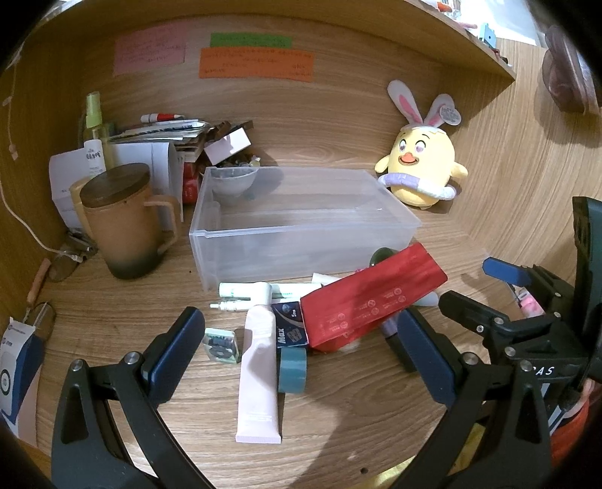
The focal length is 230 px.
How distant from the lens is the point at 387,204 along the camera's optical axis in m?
0.316

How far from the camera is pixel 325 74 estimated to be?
355 mm

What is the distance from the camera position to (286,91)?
36.3 cm

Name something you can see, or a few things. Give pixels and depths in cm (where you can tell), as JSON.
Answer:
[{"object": "red packet", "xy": [373, 297], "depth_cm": 18.0}, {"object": "spray bottle", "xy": [94, 128]}, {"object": "white cable", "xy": [32, 234]}, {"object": "brown lidded mug", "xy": [124, 222], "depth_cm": 18.1}, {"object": "clear plastic bin", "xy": [301, 222]}, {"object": "yellow chick plush", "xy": [421, 166], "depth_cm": 38.0}]

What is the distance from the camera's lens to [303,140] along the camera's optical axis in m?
0.435

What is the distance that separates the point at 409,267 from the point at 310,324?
9.9cm

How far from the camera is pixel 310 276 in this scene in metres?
0.269

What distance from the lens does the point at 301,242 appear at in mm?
225

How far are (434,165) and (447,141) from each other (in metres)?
0.068

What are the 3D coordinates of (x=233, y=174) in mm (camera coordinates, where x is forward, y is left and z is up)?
(316, 98, 100)

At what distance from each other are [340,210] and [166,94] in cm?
38.9

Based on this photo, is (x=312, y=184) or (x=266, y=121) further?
(x=266, y=121)

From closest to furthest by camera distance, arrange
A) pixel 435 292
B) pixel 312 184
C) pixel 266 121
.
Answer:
1. pixel 435 292
2. pixel 312 184
3. pixel 266 121

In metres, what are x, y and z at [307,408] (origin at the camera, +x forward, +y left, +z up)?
(0.151, -0.005, -0.133)

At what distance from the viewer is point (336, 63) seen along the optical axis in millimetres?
343

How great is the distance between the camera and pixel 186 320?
89 mm

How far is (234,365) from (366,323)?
0.117m

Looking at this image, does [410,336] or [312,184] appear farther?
[312,184]
